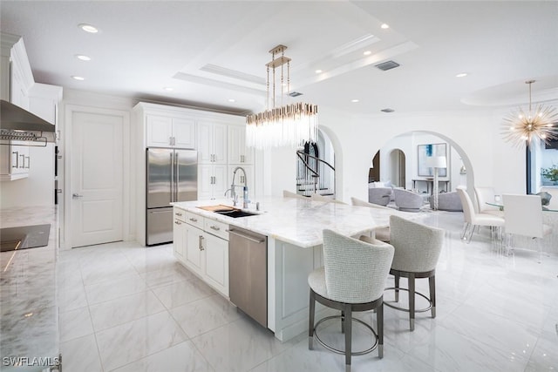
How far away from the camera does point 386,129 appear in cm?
689

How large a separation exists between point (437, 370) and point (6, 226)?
3518 mm

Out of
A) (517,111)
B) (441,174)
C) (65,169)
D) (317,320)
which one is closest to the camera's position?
(317,320)

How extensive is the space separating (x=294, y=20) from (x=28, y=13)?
223 centimetres

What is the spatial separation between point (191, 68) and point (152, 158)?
176 cm

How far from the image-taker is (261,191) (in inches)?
240

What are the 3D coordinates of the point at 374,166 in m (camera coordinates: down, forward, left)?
(-0.86, 12.56, -4.26)

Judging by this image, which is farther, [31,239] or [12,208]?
[12,208]

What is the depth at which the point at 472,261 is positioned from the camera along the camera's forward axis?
399 centimetres

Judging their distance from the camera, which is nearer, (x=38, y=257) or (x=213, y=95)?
(x=38, y=257)

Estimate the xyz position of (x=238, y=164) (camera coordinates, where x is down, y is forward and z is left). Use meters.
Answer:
(-0.45, 5.87, 0.85)

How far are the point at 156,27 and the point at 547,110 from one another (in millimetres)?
6990

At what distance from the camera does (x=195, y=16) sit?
7.89 feet

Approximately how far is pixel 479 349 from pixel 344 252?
137 centimetres

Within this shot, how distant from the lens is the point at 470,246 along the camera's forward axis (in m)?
4.73

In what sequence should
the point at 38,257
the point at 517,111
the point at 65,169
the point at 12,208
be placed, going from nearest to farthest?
the point at 38,257 → the point at 12,208 → the point at 65,169 → the point at 517,111

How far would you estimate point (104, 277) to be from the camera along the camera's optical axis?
345 cm

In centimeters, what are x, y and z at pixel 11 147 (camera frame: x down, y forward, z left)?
(-35, 256, 243)

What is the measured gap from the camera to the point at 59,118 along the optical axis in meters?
4.45

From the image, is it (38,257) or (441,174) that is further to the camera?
(441,174)

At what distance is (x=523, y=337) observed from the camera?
2.21 metres

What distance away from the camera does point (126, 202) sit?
5.15 meters

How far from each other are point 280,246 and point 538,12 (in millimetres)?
2833
